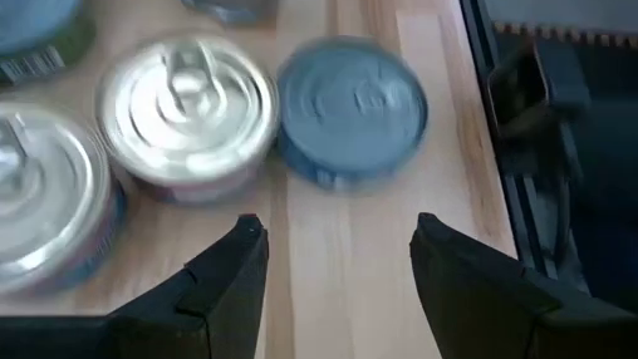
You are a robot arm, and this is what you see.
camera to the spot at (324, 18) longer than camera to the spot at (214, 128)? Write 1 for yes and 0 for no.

1

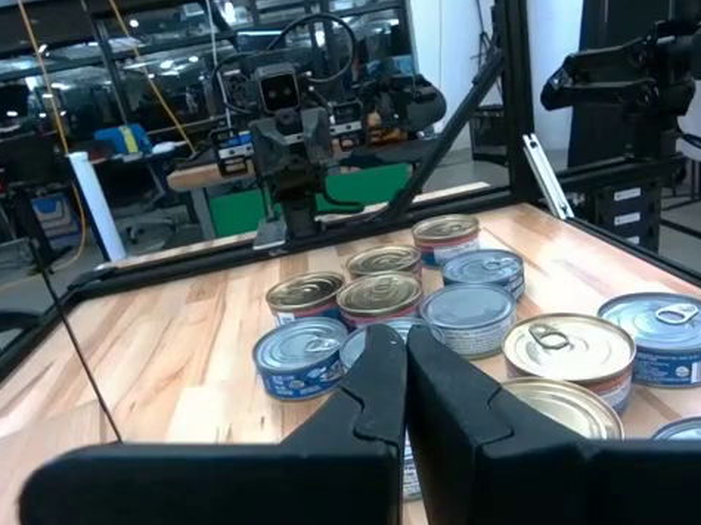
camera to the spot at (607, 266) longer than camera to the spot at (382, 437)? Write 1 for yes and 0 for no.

1

